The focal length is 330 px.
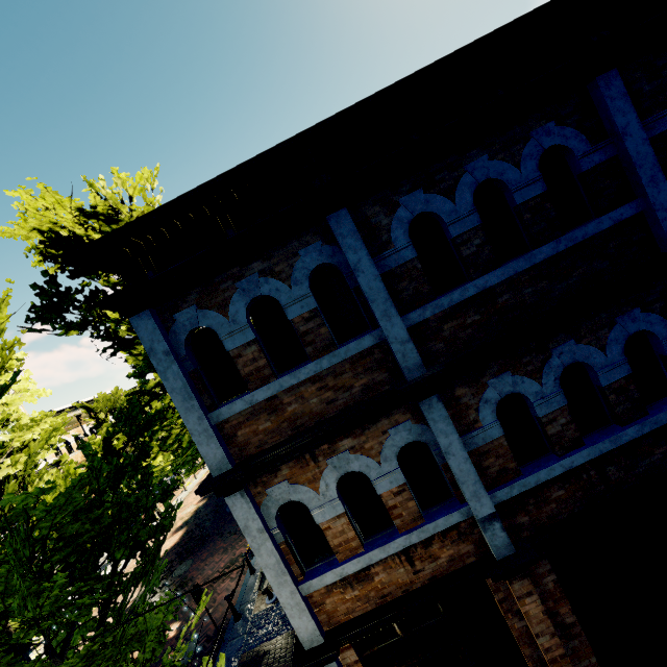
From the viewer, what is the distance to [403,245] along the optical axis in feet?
15.0

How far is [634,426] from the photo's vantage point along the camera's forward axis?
4.63 metres

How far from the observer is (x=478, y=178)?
4.52 metres

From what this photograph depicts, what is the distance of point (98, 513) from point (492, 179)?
7177 mm

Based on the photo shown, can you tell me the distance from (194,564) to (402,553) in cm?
1577

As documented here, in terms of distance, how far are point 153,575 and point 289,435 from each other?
2751 millimetres

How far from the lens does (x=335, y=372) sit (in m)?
4.71

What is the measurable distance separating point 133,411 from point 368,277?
15.9 ft

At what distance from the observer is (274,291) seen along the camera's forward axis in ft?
15.2

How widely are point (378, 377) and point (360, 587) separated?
122 inches

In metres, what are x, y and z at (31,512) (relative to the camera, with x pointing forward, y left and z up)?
(3.83, 3.47, -2.05)

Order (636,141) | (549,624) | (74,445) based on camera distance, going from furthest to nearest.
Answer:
(74,445) → (549,624) → (636,141)

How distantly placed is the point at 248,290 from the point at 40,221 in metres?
10.4

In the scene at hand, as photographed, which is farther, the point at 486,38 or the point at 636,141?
the point at 636,141

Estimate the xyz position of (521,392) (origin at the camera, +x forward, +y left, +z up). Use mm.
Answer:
(4684, -2642, -827)

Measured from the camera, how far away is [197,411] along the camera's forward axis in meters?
4.59

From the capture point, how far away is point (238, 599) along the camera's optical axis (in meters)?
11.9

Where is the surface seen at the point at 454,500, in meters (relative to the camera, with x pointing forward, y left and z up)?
(4.93, -1.79, -2.47)

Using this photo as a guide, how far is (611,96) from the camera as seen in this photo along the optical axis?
14.2 feet

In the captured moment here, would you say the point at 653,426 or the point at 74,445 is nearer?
the point at 653,426

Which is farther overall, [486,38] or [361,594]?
[361,594]

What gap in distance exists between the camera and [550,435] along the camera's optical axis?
15.5ft

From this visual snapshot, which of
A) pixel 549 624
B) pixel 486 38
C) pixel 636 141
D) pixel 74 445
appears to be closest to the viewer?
pixel 486 38
